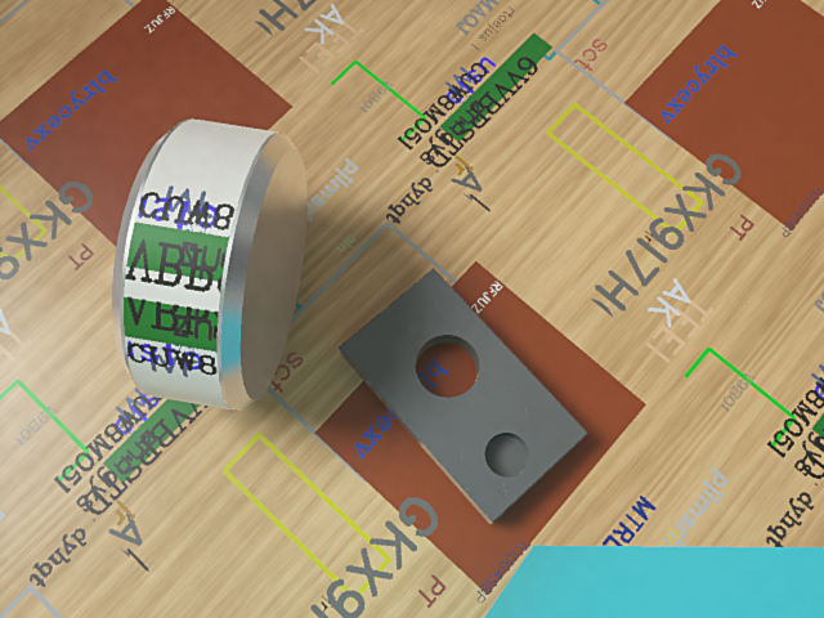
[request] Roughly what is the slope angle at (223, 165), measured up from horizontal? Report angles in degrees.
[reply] about 22 deg
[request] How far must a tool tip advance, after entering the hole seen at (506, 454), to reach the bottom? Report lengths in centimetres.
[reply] about 0.7 cm
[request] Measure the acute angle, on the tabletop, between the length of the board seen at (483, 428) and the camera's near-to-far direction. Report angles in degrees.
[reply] about 42 deg
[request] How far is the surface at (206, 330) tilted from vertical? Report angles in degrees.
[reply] about 52 deg
